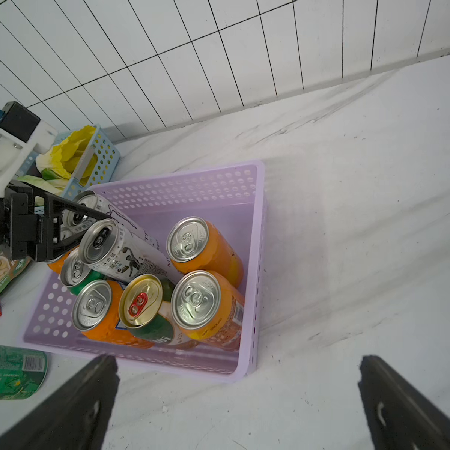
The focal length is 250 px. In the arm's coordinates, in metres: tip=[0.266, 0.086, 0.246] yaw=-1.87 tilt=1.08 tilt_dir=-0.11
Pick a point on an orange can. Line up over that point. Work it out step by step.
Orange can: pixel (208, 302)
Going straight down, the gripper lands at: (306, 393)
Error right in the picture: about -0.071 m
Error up in the picture: about 0.066 m
Picture right, in the arm's axes = (cos(yaw), sin(yaw)) = (cos(-1.87), sin(-1.87)) = (-0.295, -0.956)
Picture up, in the arm's axes = (-sin(yaw), cos(yaw)) = (0.956, -0.295)
Move = error right * picture right + error up * picture up = -0.071 * (-0.295, -0.956) + 0.066 * (0.956, -0.295) = (0.084, 0.048) m
Target = tip + move = (0.266, 0.086) + (0.084, 0.048) = (0.350, 0.134) m
Length of the move = sqrt(0.084^2 + 0.048^2) = 0.097 m
Already lined up (within 0.02 m)? 0.097 >= 0.02, so no
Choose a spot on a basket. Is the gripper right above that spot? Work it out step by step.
Basket: pixel (221, 194)
Going straight down, the gripper lands at: (306, 393)
Error right in the picture: about -0.098 m
Error up in the picture: about 0.262 m
Picture right, in the arm's axes = (cos(yaw), sin(yaw)) = (cos(-1.87), sin(-1.87)) = (-0.295, -0.956)
Picture up, in the arm's axes = (-sin(yaw), cos(yaw)) = (0.956, -0.295)
Move = error right * picture right + error up * picture up = -0.098 * (-0.295, -0.956) + 0.262 * (0.956, -0.295) = (0.279, 0.016) m
Target = tip + move = (0.266, 0.086) + (0.279, 0.016) = (0.545, 0.102) m
Length of the move = sqrt(0.279^2 + 0.016^2) = 0.279 m
Lined up (within 0.02 m)? 0.279 >= 0.02, so no
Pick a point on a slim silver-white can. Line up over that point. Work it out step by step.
Slim silver-white can: pixel (113, 252)
Going straight down, the gripper lands at: (306, 393)
Error right in the picture: about -0.178 m
Error up in the picture: about 0.120 m
Picture right, in the arm's axes = (cos(yaw), sin(yaw)) = (cos(-1.87), sin(-1.87)) = (-0.295, -0.956)
Picture up, in the arm's axes = (-sin(yaw), cos(yaw)) = (0.956, -0.295)
Move = error right * picture right + error up * picture up = -0.178 * (-0.295, -0.956) + 0.120 * (0.956, -0.295) = (0.167, 0.135) m
Target = tip + move = (0.266, 0.086) + (0.167, 0.135) = (0.433, 0.221) m
Length of the move = sqrt(0.167^2 + 0.135^2) = 0.215 m
Already lined up (within 0.02 m)? 0.215 >= 0.02, so no
